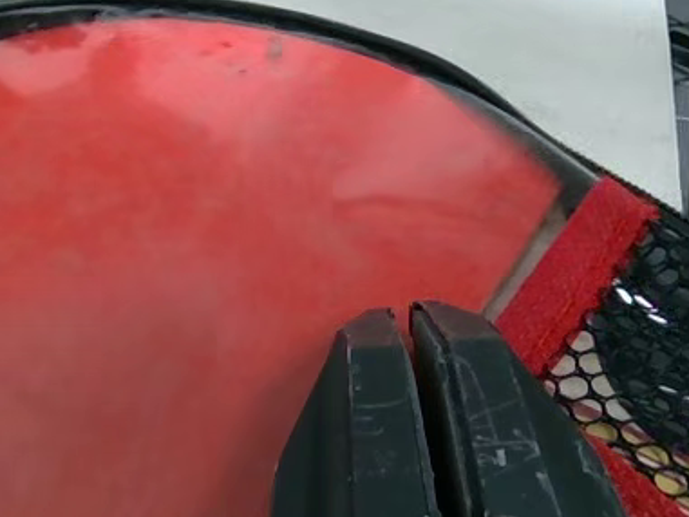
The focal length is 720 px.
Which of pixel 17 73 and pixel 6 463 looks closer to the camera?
pixel 6 463

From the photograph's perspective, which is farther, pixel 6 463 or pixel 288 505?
pixel 6 463

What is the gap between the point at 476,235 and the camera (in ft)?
0.41

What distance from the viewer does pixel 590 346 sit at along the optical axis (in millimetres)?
109

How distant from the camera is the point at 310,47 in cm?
15.1

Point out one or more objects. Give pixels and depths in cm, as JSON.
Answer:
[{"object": "red paddle", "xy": [82, 284], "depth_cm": 11.2}]

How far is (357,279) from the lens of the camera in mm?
119

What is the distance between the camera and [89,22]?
15.1 centimetres

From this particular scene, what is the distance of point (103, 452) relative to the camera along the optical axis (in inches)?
3.77

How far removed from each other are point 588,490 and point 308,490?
0.03m

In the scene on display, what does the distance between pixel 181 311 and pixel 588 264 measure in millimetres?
65

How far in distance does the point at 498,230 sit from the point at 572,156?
0.93 inches

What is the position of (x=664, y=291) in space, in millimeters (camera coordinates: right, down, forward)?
(49, 5, 109)

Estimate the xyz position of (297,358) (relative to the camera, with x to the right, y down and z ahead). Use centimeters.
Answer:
(-0.7, 1.5, 10.7)

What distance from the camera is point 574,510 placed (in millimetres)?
60

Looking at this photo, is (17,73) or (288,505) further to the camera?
(17,73)

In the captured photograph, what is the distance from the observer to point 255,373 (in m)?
0.10

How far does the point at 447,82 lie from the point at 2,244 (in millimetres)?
94
